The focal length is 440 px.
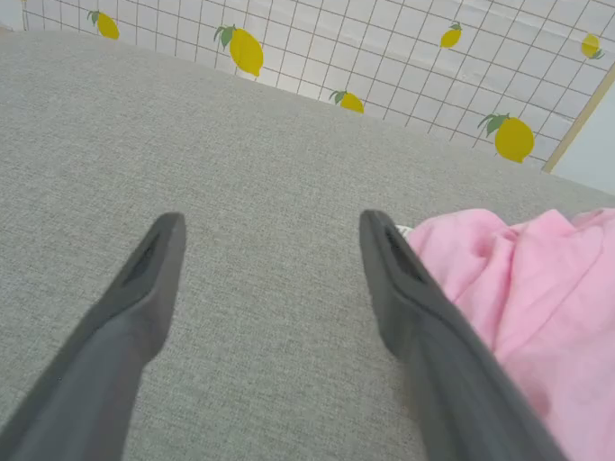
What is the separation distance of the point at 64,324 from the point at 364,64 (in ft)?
2.502

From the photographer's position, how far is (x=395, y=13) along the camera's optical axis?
0.767 meters

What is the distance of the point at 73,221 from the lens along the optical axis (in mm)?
225

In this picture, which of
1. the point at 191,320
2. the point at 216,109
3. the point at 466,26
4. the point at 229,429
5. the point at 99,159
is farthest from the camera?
the point at 466,26

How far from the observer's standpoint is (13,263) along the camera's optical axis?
198 mm

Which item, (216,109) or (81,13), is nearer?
(216,109)

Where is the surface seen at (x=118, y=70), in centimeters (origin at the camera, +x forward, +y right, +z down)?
(36.7, -16.6, -14.1)

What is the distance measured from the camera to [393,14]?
0.769 meters

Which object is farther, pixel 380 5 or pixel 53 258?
pixel 380 5

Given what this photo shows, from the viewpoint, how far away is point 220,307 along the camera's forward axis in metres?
0.213

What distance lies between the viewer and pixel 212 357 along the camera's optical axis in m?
0.195

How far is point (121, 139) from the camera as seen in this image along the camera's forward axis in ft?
0.937

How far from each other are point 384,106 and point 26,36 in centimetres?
63.7

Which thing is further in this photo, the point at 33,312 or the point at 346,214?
the point at 346,214

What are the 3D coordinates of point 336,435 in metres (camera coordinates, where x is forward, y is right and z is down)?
(0.189, 0.011, 0.083)

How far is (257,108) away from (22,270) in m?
0.232

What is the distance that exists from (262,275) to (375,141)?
19.7cm

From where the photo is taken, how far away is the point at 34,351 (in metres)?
0.174

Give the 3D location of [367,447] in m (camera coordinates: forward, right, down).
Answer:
(0.189, 0.024, 0.087)

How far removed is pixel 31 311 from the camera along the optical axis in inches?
7.28

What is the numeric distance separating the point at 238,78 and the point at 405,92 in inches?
19.84

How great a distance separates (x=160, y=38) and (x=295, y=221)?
0.758 m

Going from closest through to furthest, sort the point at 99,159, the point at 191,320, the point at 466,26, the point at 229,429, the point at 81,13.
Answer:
the point at 229,429, the point at 191,320, the point at 99,159, the point at 466,26, the point at 81,13
